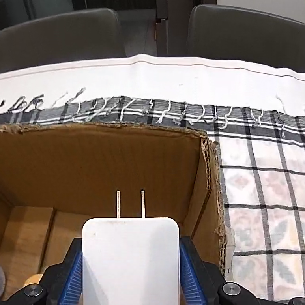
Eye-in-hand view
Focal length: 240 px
Query: Distance of the spot at (4,255) relative to the checked cloth near (304,225)?
a) 2.8 inches
b) 15.0 inches
c) 8.5 inches
d) 4.9 inches
Result: b
Query: Give me the range from the camera to the spot at (4,255).
a) 9.2 inches
b) 14.3 inches
Result: a
Query: Depth of the spot at (268,146) from the viewer?
a) 3.8 inches
b) 7.2 inches
c) 26.4 inches
d) 13.8 inches
Result: d
Query: Compare the depth of the checked cloth near (304,225) and the white plug charger near (131,276). Which is farther?
a) the checked cloth
b) the white plug charger
Result: a
Query: Tell me the depth offset from the spot at (225,301) to the spot at (121,17).
a) 53.4 inches
b) 103.2 inches
Result: b
Query: Tell me how far into the scene the spot at (15,295) sits, measured from the camera.
a) 2.5 inches
b) 1.6 inches
Result: a
Query: From where the camera sits, does the spot at (20,242) lie nearer than the spot at (267,79)?
a) No
b) Yes
Result: b
